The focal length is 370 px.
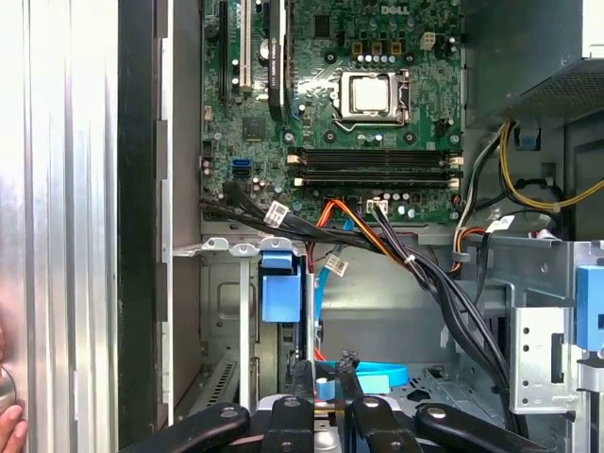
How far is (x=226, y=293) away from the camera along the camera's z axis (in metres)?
0.366

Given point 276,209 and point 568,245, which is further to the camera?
point 276,209

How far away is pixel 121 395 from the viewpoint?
0.635 feet

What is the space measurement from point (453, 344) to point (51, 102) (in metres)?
0.439

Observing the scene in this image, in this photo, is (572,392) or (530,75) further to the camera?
(530,75)

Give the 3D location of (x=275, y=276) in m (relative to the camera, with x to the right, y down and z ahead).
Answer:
(-0.015, 0.026, 0.213)

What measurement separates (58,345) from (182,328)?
164 mm

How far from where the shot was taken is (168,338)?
20.1 centimetres

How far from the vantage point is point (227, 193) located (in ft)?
1.009

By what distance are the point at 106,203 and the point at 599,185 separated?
445 mm

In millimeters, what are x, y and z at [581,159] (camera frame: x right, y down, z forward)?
(262, -66, 346)

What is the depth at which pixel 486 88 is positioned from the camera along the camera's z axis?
0.326 metres

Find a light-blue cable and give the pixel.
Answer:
(373, 378)

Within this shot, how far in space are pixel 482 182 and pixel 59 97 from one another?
42.3cm

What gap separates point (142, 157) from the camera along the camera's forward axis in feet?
0.629

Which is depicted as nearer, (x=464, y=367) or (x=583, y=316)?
(x=583, y=316)

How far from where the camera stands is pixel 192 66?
0.328 metres

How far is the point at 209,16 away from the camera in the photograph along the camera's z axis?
34.9 centimetres
